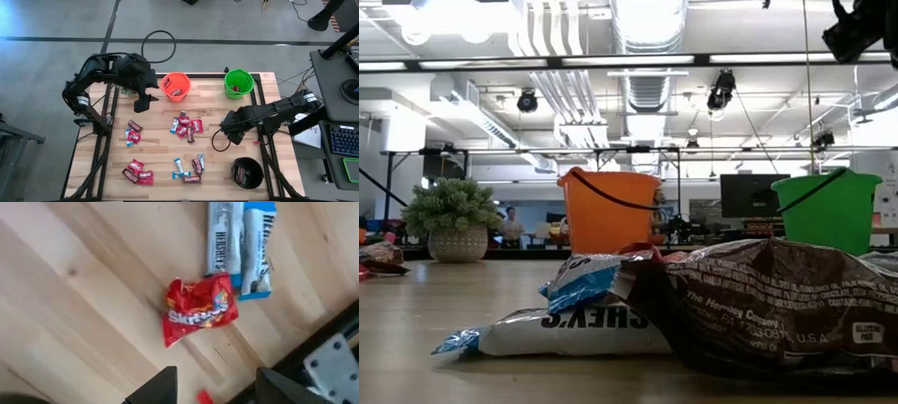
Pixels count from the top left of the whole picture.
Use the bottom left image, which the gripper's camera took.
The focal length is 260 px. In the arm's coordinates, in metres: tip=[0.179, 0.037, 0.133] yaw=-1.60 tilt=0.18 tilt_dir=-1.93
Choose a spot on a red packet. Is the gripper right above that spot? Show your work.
Red packet: at (200, 309)
Where the gripper would land: (187, 300)
Error right in the picture ~ 0.010 m
Error up in the picture ~ -0.007 m
Picture right, in the arm's axes = (cos(yaw), sin(yaw)) = (cos(-1.60), sin(-1.60)) = (-0.029, -1.000)
Picture up, in the arm's axes = (-sin(yaw), cos(yaw)) = (1.000, -0.029)
Move = error right * picture right + error up * picture up = 0.010 * (-0.029, -1.000) + (-0.007) * (1.000, -0.029) = (-0.007, -0.010) m
Goal = tip + move = (0.179, 0.037) + (-0.007, -0.010) = (0.172, 0.027) m
Distance to move = sqrt((-0.007)**2 + (-0.010)**2) = 0.012 m
Lined up (within 0.02 m)? 0.012 < 0.02, so yes
